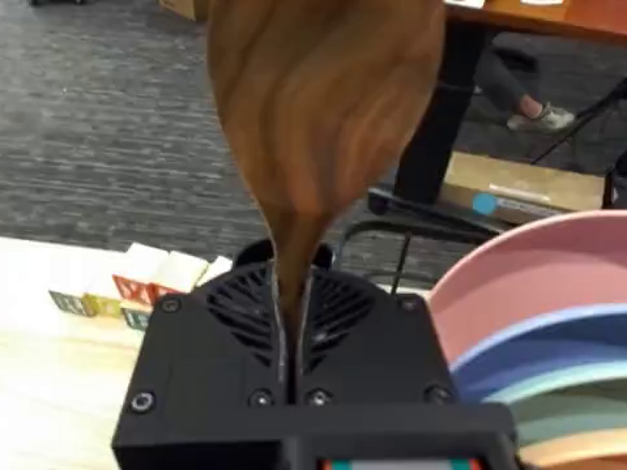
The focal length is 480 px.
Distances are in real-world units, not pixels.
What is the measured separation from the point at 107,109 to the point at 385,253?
1.414 meters

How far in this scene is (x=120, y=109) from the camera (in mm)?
2112

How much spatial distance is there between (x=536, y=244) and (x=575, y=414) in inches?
3.84

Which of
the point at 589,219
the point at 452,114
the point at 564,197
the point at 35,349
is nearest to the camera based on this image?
the point at 589,219

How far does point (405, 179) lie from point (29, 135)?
1.562 metres

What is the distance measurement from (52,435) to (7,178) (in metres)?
1.814

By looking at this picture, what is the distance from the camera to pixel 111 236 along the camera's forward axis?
5.270ft

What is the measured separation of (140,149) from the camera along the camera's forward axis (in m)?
1.932

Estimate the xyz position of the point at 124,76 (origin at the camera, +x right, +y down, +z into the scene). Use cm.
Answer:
(-93.5, -78.8, 230.6)

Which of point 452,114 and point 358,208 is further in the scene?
point 358,208

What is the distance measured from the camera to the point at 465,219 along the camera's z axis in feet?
5.564

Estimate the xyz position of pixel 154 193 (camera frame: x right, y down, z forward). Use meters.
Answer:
(-0.595, -0.155, 1.758)

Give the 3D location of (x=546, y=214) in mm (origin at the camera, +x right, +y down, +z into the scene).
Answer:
(792, -70, 1677)

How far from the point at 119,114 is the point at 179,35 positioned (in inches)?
31.83

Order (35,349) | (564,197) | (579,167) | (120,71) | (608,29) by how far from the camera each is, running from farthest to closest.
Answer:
(120,71) > (579,167) > (564,197) > (608,29) > (35,349)

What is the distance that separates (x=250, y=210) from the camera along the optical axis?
173.2 cm

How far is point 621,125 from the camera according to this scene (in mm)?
2260

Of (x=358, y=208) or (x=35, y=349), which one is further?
(x=358, y=208)

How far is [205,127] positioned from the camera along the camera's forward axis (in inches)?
81.02

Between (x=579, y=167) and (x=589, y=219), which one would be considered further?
(x=579, y=167)

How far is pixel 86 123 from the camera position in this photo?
2029 millimetres

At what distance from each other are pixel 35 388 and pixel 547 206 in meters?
1.698

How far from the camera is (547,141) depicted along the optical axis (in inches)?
85.78
